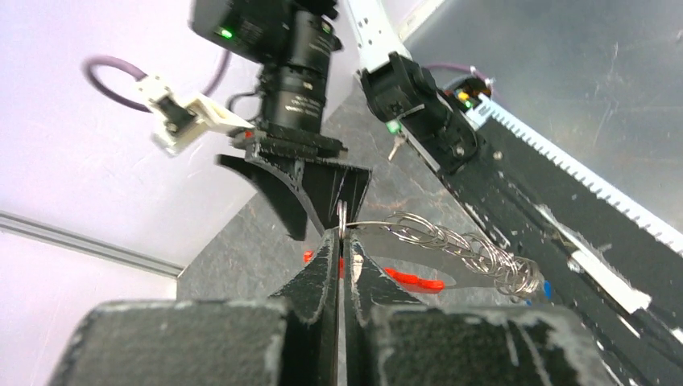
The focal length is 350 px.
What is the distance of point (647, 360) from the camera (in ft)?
0.95

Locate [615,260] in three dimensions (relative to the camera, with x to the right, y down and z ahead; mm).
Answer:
(258, 64, 331)

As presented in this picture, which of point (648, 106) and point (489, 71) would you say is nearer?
point (648, 106)

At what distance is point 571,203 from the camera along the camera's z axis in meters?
0.38

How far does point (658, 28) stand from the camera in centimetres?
39.8

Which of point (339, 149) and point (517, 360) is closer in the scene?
point (517, 360)

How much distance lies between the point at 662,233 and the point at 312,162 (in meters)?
0.33

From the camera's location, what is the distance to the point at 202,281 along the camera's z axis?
84.6cm

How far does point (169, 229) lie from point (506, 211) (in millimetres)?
806

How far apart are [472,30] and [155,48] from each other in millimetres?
572

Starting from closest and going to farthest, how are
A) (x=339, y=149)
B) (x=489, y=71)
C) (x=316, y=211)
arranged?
(x=316, y=211) → (x=339, y=149) → (x=489, y=71)

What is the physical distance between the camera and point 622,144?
371mm

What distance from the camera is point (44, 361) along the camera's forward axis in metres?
0.63

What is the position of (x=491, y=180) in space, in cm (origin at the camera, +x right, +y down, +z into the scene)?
(19.0, -1.8, 45.5)

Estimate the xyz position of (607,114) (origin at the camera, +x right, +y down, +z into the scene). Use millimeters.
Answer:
(298, -91, 394)

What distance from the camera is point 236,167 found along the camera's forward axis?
1.124 ft

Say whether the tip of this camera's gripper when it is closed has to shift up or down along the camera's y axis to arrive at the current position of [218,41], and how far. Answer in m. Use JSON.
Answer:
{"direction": "up", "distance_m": 0.131}

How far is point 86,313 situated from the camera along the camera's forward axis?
74.1 centimetres

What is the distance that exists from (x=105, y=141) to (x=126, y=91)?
0.13m

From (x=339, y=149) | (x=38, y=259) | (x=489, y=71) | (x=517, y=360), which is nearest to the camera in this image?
(x=517, y=360)

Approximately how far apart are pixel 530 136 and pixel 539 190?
0.08 meters

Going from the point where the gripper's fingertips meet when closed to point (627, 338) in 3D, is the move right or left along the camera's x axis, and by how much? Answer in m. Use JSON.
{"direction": "right", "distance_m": 0.249}

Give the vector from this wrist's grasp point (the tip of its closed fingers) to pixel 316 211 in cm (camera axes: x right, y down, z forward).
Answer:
(-2.3, -0.5, 12.8)

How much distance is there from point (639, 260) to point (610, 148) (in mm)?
127

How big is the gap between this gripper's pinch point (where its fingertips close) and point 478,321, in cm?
11.8

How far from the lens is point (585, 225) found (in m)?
0.36

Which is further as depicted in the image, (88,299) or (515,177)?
(88,299)
